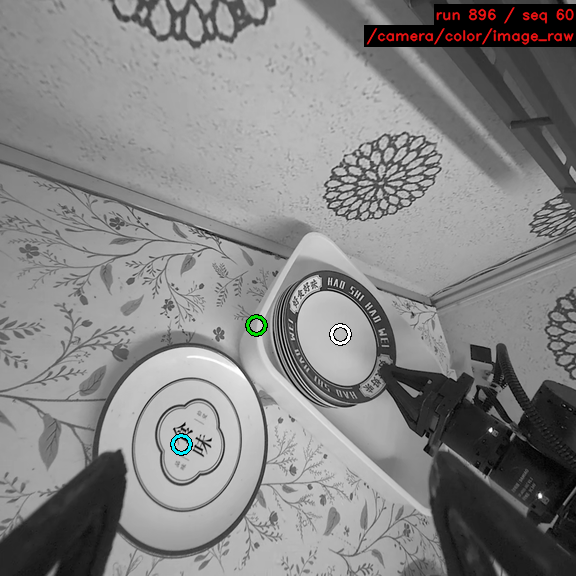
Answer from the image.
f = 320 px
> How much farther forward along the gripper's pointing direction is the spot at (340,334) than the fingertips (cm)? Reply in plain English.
Roughly 32.7 cm.
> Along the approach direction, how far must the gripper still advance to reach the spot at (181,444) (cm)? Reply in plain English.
About 16.0 cm along the axis.
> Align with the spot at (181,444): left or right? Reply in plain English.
That's left.
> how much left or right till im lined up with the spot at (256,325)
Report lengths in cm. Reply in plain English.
Best guess: 2.8 cm to the left.
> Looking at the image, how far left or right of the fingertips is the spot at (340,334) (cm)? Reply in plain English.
Best guess: 8.6 cm to the right.
